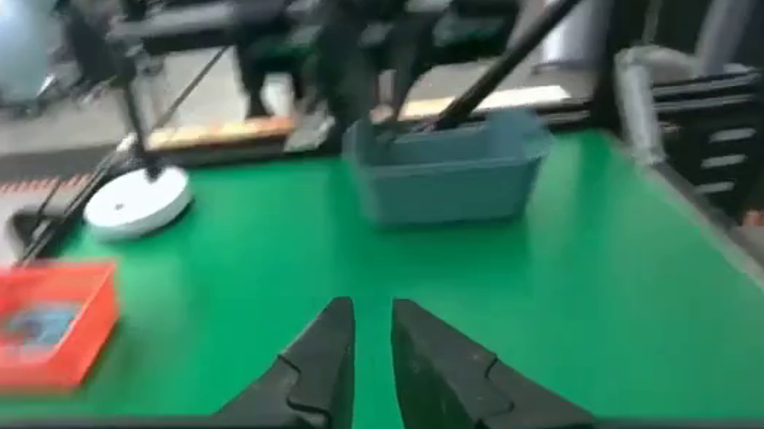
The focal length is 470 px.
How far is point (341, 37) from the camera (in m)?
0.299
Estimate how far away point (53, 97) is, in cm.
421.6
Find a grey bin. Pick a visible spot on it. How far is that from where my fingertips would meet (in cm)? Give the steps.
Where the fingertips would meet: at (374, 319), depth ≈ 11.0 cm
Grey bin: at (448, 175), depth ≈ 47.1 cm
Forward = object depth - fingertip depth = 47.1 - 11.0 = 36.1 cm
Right of the fingertips ≈ 10.7 cm
Down from the fingertips ≈ -7.9 cm
Straight-line distance = √(forward² + right² + down²) = √(36.1² + 10.7² + (-7.9)²) = 38.5 cm
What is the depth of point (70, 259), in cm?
55.8
